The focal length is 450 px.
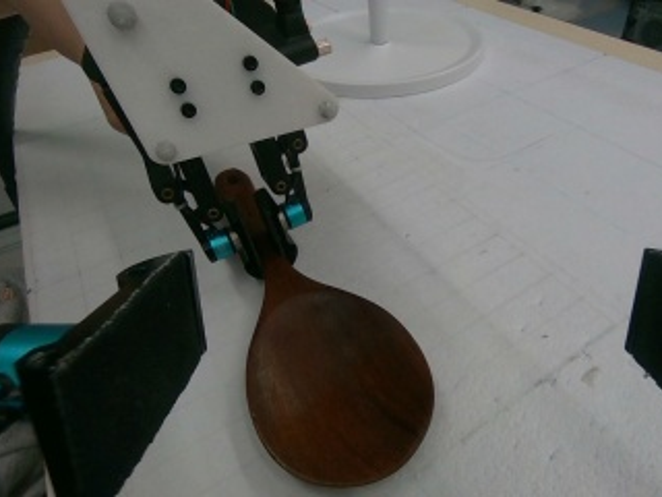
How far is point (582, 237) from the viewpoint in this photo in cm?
24.2

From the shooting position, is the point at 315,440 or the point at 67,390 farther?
the point at 315,440

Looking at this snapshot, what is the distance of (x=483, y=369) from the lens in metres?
0.194

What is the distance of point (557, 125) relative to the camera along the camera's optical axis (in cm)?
32.8

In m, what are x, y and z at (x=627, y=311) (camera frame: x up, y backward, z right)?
(-0.030, -0.204, 0.142)

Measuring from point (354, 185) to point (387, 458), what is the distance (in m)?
0.185

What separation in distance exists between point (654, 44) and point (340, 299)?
1645mm

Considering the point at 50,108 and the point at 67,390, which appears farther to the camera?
the point at 50,108

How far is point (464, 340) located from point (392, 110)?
22.7 cm

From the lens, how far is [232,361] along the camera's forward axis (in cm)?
21.5

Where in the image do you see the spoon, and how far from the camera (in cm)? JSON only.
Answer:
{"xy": [336, 382], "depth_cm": 18.2}

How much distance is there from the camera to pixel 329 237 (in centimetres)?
26.8

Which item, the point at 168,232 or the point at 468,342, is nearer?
the point at 468,342

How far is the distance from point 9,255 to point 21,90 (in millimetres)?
947

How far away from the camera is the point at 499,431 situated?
0.173 meters

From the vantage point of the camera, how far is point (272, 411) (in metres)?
0.178

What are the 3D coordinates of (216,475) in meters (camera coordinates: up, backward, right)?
(-0.088, -0.178, -0.044)

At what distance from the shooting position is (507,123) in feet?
1.107
